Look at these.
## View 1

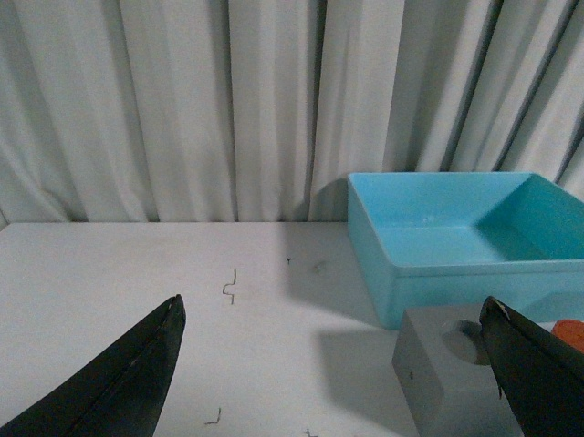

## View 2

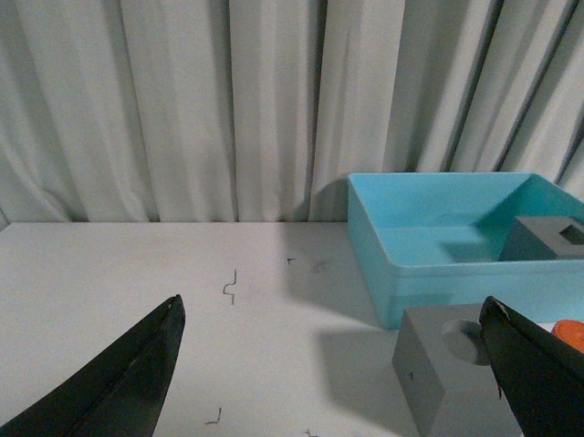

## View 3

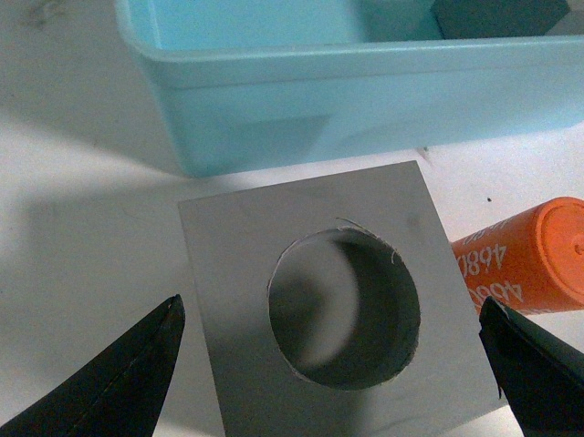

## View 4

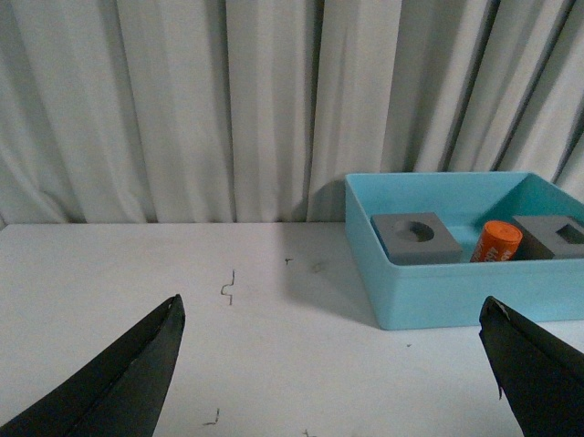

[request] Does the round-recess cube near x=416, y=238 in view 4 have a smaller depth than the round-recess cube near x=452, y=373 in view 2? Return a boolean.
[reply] False
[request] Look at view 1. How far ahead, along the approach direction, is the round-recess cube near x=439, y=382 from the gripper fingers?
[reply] Approx. 0.103 meters
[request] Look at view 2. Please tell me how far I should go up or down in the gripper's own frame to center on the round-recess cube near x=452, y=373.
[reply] 0.175 meters down
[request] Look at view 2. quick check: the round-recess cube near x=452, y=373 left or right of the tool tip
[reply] Right
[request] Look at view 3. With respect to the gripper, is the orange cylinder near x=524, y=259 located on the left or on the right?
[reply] Right
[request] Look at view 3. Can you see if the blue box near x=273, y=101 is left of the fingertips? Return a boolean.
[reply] True
